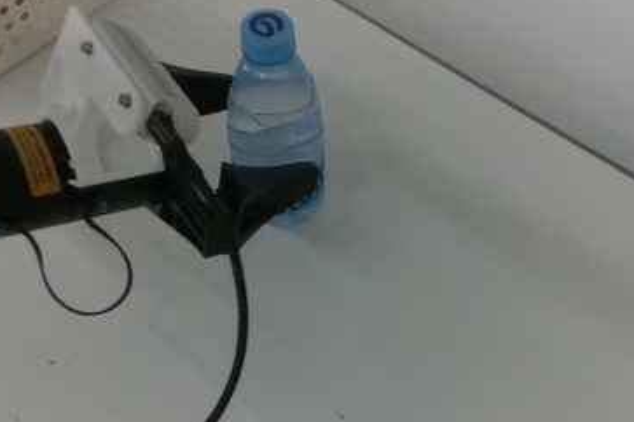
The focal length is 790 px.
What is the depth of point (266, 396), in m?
0.508
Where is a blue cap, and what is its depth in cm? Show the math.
Pixel: (268, 40)
Opposite edges: (241, 37), (294, 37)
Size in pixels = 294 - 241 = 53 px
Real size ≈ 3.0 cm
Distance from the camera = focal length × real size / size in pixels = 790 × 3.0 / 53 = 44.7 cm
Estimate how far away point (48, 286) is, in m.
0.537
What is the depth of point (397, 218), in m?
0.586
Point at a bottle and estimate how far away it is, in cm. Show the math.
Pixel: (276, 129)
Opposite edges: (228, 123), (320, 112)
Size in pixels = √((320 - 228)² + (123 - 112)²) = 93 px
Real size ≈ 5.8 cm
Distance from the camera = focal length × real size / size in pixels = 790 × 5.8 / 93 = 49.3 cm
